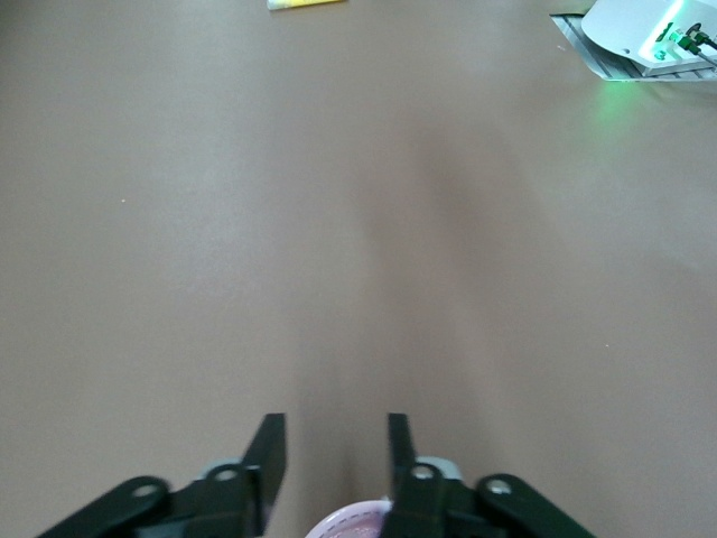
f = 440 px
What distance is the surface at (47, 513) from the camera at? (in cm)
Answer:
27 centimetres
Estimate the true distance between the surface at (89, 469) and the surface at (476, 380). (in cm)
Answer:
28 centimetres
the surface at (58, 38) or the surface at (89, 469) nearer to camera
Answer:
the surface at (89, 469)
